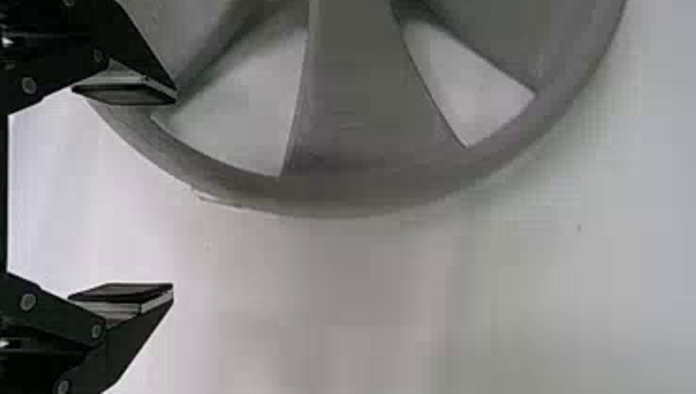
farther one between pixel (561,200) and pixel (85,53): pixel (561,200)
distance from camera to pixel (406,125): 20 centimetres
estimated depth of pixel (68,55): 10 centimetres
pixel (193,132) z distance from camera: 22 centimetres
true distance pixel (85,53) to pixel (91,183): 14 centimetres
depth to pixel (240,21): 22 centimetres
